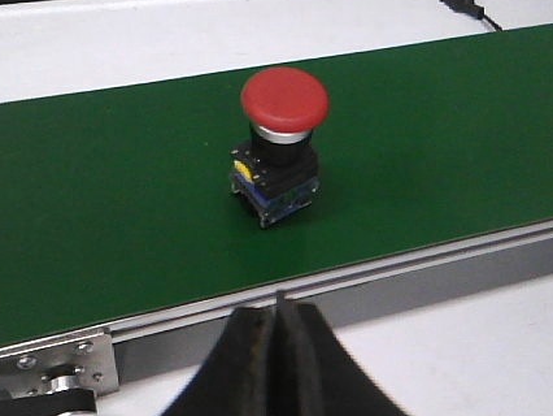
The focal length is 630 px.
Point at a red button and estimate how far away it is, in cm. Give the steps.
Position in the image: (283, 99)
Edges: (242, 99), (327, 99)
Size in pixels = 327 - 242 = 85 px
Physical size ~ 3.6 cm
Distance = focal length * physical size / size in pixels = 630 * 3.6 / 85 = 26.7 cm
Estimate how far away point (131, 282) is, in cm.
29.8
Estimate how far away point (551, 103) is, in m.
0.40
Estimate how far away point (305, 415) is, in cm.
8.3
